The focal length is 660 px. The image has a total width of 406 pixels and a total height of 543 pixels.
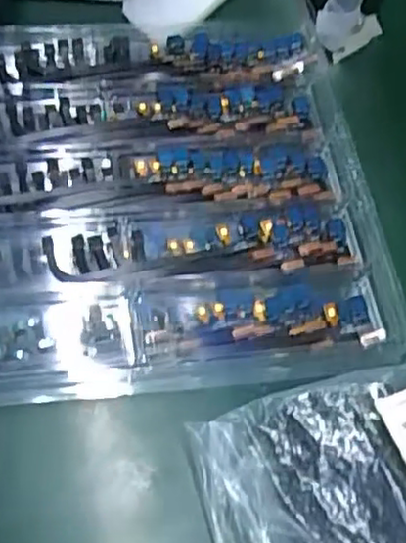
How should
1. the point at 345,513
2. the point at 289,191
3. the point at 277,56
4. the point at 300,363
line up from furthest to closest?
the point at 277,56 → the point at 289,191 → the point at 300,363 → the point at 345,513

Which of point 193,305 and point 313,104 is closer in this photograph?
point 193,305

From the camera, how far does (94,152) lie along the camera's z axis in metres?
0.363

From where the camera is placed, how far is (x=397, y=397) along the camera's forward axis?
12.66 inches

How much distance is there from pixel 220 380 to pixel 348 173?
0.140 m

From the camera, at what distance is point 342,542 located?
29.9 cm

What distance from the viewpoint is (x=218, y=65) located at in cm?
40.7

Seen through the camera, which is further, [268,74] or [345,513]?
[268,74]

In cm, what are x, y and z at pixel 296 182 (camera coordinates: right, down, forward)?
(5.0, -4.9, 37.9)

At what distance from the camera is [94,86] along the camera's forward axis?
1.231 ft

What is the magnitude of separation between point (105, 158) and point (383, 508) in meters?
0.222

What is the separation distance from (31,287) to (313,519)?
0.555 ft

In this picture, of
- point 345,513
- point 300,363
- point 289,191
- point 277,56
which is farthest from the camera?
point 277,56

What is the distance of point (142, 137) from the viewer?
37.1 centimetres

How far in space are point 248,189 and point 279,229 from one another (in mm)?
28

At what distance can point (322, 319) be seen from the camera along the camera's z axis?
351 millimetres

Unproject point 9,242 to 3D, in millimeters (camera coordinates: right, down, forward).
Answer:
(-100, -15, 332)

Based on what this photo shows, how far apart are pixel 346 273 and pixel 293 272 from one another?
0.094 feet

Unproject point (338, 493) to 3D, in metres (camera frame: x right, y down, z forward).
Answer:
(0.059, 0.099, 0.306)

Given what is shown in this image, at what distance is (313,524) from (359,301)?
0.376ft

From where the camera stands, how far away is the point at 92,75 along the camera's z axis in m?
0.378

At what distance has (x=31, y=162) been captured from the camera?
352mm

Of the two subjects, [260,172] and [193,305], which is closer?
[193,305]
